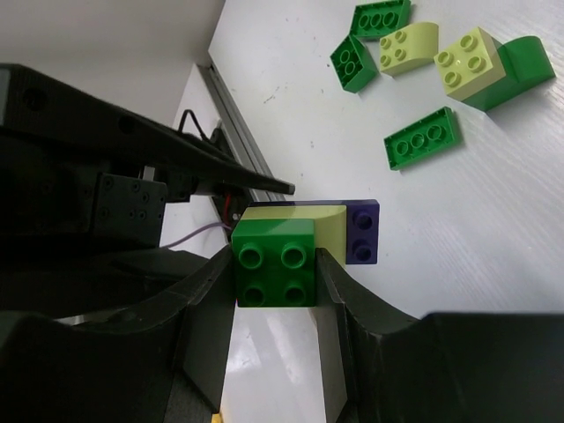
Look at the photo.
Is the pale yellow-green studded plastic brick at pixel [410, 48] wider than 20 mm across?
Answer: yes
If the pale yellow-green studded plastic brick at pixel [410, 48] were picked up and set down at the dark green lego at pixel [273, 248], which way would it have moved across the image: left or right?
Answer: left
vertically in the picture, does the dark green lego at pixel [273, 248] go down or up to reach the pale yellow-green studded plastic brick at pixel [410, 48]?
Answer: up
is the dark green lego at pixel [273, 248] closer to the camera than the pale yellow-green studded plastic brick at pixel [410, 48] or farther? one word please
Answer: closer
